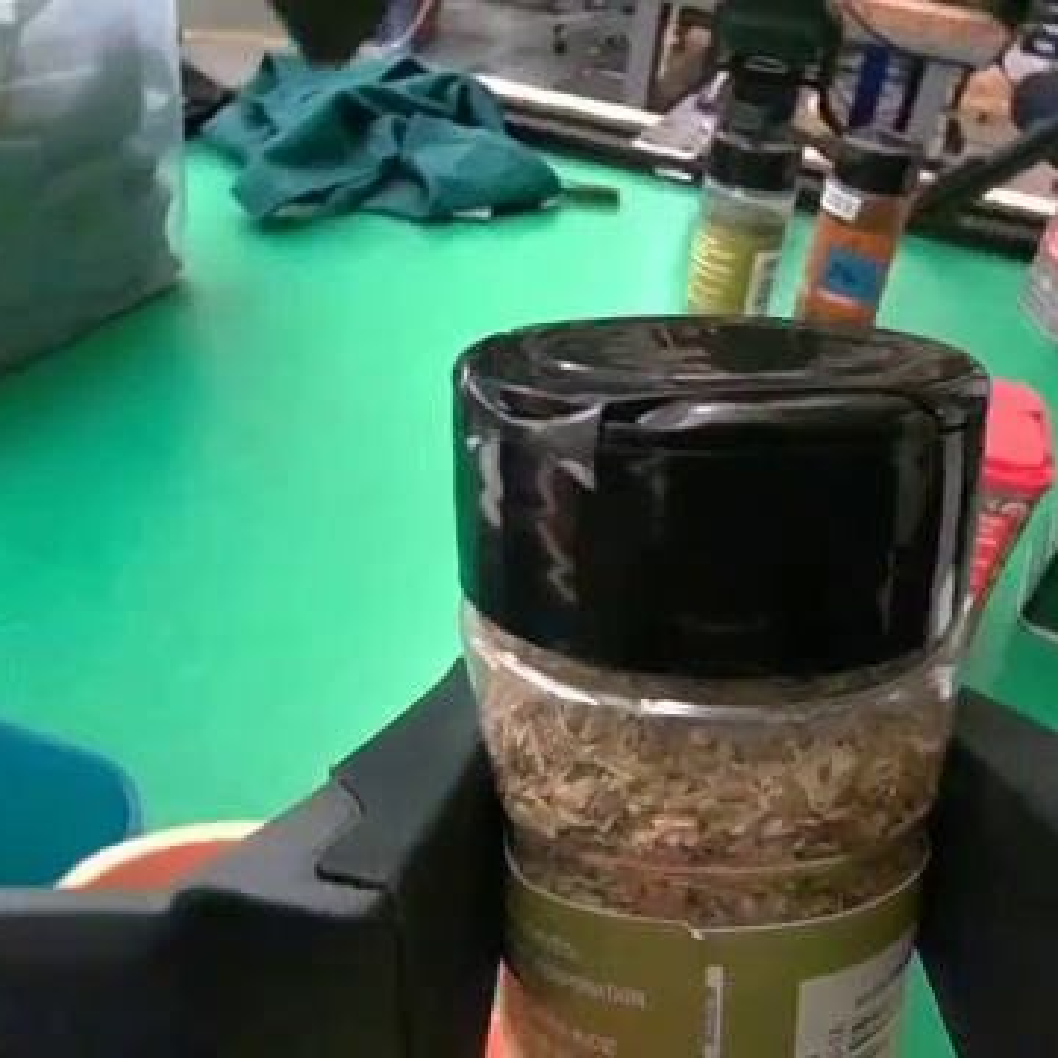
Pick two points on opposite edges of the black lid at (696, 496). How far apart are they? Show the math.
Real size ≈ 3.9 cm
Opposite edges: (456, 496), (974, 496)
Apparent size = 974 - 456 = 518 px
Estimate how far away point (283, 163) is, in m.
0.58
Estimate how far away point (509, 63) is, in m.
4.56
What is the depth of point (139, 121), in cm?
42.8
